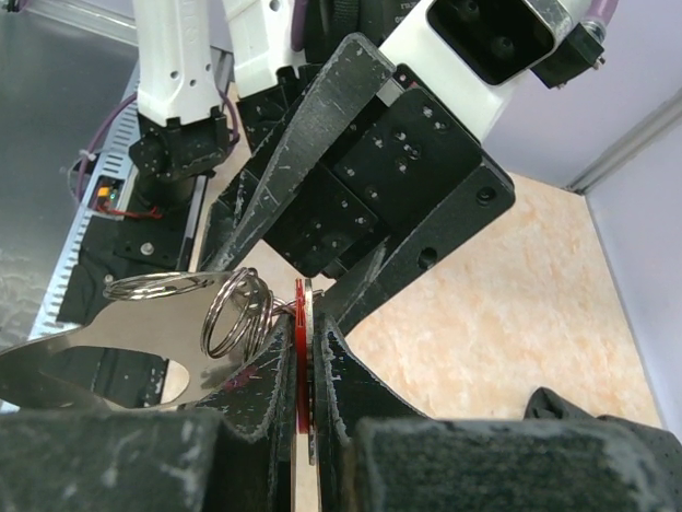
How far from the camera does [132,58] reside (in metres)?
0.662

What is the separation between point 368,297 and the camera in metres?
0.182

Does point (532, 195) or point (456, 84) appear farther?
point (532, 195)

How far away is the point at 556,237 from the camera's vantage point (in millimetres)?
844

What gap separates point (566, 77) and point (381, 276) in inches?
3.98

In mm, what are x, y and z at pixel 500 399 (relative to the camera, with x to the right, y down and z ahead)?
(205, 186, 615)

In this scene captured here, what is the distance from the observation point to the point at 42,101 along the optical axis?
0.569 metres

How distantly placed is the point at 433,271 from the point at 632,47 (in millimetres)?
468

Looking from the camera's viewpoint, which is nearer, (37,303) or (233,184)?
(233,184)

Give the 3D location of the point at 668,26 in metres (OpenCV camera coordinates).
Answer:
(0.483, -0.338, 0.714)

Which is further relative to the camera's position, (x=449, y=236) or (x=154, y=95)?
(x=154, y=95)

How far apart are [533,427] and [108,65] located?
746 millimetres

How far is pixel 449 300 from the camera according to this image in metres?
0.669

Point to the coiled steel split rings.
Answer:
(238,313)

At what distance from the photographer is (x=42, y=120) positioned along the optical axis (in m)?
0.555

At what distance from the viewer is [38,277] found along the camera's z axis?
0.461 metres

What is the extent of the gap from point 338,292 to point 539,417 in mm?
506

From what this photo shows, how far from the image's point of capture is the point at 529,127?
2.847 ft
